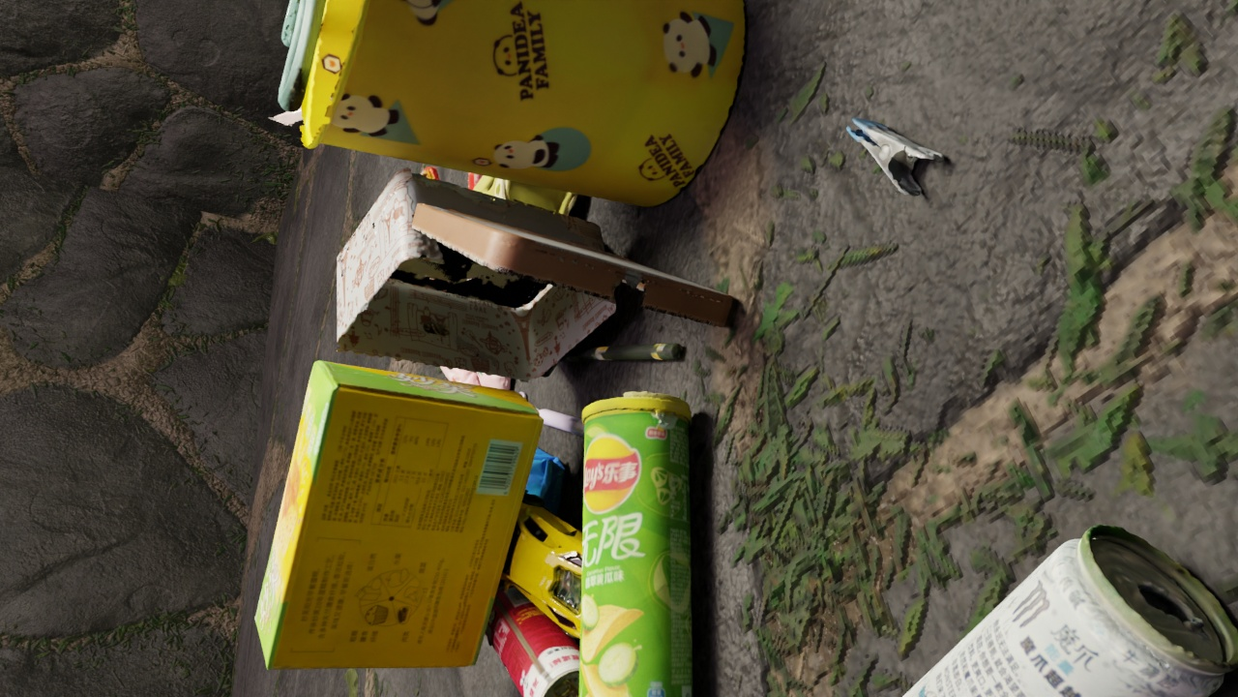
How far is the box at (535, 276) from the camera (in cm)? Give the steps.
Endpoints: (338, 256), (731, 320)
Physical size ≈ 27.6 cm
Size in the image = √((731 − 338)² + (320 − 256)²) = 398 px
Focal length ≈ 890 px
Distance = focal length × physical size ÷ size in the image = 890 × 27.6 ÷ 398 = 61.7 cm
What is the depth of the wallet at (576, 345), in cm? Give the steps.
Endpoints: (565, 286), (546, 377)
Physical size ≈ 8.0 cm
Size in the image = √((565 − 546)² + (377 − 286)²) = 93 px
Distance = focal length × physical size ÷ size in the image = 890 × 8.0 ÷ 93 = 76.6 cm
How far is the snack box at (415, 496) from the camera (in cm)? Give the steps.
Endpoints: (431, 377), (365, 667)
Physical size ≈ 21.7 cm
Size in the image = √((431 − 365)² + (667 − 377)²) = 297 px
Distance = focal length × physical size ÷ size in the image = 890 × 21.7 ÷ 297 = 65.0 cm
